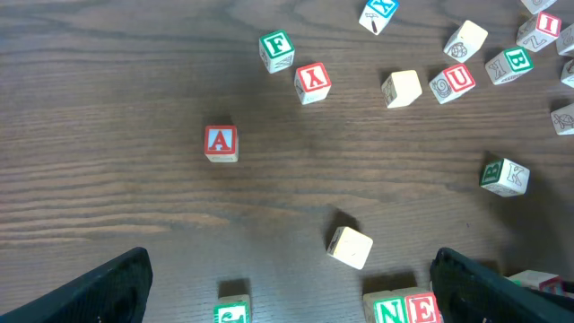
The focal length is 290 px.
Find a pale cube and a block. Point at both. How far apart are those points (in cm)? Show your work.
Pale cube: at (401, 88), depth ≈ 31.6 cm
Block: at (467, 39), depth ≈ 34.1 cm
Gap in the image plane ≈ 11.0 cm
Depth gap = 34.1 - 31.6 = 2.5 cm
Straight-line distance = √(gap in the image plane² + depth gap²) = √(11.0² + 2.5²) = 11.3 cm
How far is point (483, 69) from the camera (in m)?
0.368
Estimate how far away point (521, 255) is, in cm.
31.5
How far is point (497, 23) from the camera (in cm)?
38.8
